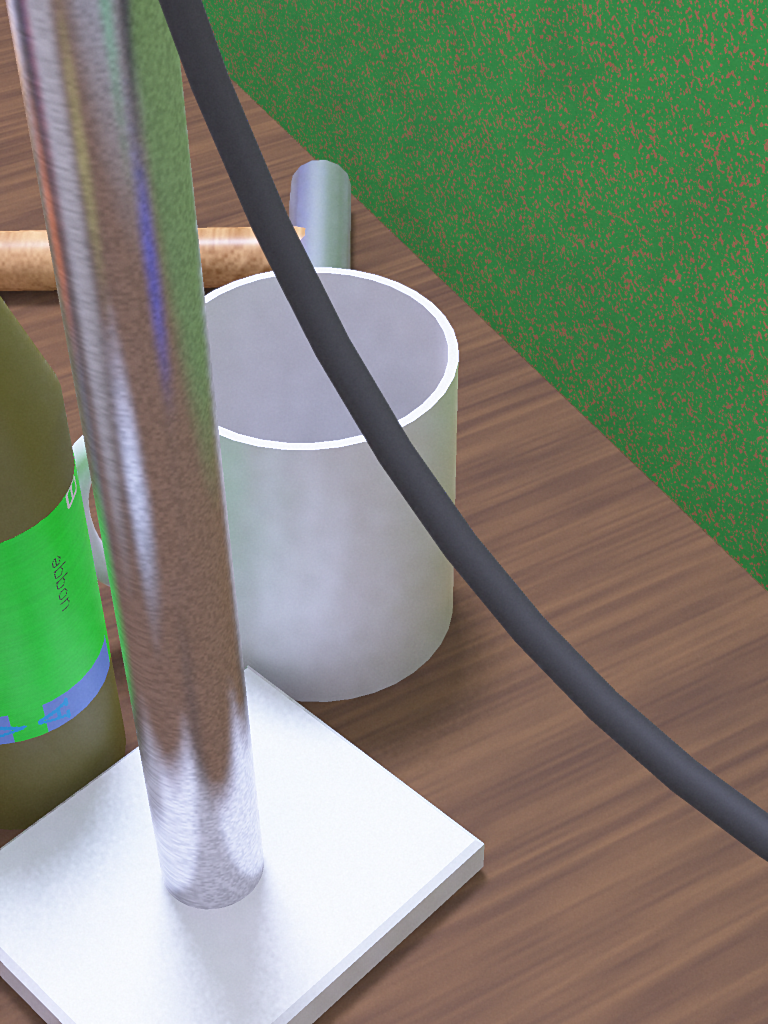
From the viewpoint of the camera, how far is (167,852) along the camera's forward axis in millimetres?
442

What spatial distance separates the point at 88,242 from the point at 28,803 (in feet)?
0.754

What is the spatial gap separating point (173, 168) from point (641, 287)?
38.5 centimetres

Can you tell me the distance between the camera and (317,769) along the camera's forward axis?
48.9cm

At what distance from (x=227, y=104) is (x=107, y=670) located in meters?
0.246

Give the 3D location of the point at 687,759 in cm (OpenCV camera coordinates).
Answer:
(5.1, 4.2, 27.9)

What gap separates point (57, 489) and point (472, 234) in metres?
0.389

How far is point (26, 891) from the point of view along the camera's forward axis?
459mm

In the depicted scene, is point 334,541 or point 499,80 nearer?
point 334,541

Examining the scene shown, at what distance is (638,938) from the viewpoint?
462 mm

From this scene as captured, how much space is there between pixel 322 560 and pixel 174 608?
0.116m

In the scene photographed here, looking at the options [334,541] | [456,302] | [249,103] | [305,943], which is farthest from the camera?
[249,103]

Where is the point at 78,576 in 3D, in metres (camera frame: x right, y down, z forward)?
(-0.083, 0.018, 0.449)

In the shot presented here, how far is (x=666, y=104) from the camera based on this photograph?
602 mm

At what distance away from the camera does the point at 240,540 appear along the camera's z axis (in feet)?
1.594

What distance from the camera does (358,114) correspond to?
836 mm

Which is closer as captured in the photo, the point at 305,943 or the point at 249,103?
the point at 305,943

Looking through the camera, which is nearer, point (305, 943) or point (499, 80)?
point (305, 943)

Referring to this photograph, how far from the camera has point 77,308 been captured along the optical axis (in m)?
0.320

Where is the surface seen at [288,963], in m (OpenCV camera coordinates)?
(-0.026, 0.121, 0.441)

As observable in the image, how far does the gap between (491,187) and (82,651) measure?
359 mm

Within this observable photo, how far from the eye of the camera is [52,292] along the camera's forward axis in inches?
27.43

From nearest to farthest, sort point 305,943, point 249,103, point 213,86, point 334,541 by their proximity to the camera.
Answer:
point 213,86 < point 305,943 < point 334,541 < point 249,103
